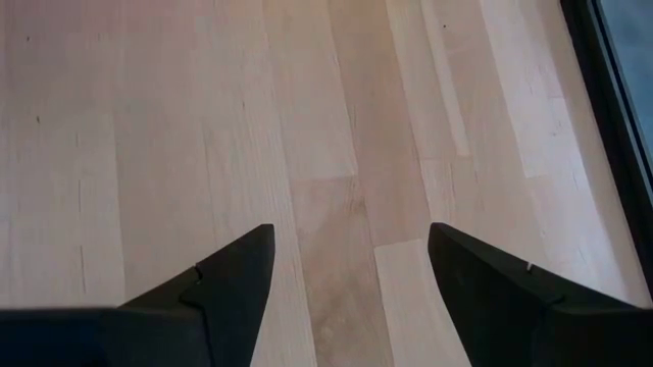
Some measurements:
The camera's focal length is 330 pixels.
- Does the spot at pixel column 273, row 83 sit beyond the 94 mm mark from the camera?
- Yes
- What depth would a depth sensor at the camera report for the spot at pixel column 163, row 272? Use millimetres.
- 175 mm
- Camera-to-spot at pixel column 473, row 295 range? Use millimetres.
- 81 mm
